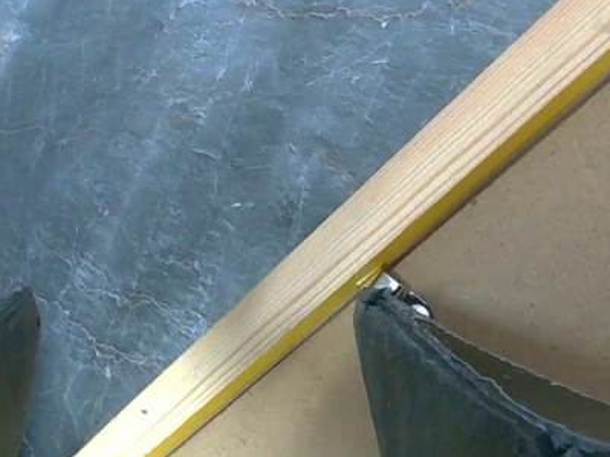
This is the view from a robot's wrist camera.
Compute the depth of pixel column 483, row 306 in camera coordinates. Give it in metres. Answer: Depth: 0.149 m.
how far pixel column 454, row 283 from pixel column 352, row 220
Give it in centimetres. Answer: Approximately 2.7 cm.
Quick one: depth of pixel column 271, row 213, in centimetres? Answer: Approximately 19.0 cm.
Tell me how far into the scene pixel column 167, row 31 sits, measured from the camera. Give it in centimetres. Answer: It's roughly 22.5 cm from the lens.
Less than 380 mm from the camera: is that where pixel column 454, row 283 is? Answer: Yes.
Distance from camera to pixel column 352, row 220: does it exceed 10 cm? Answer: Yes.
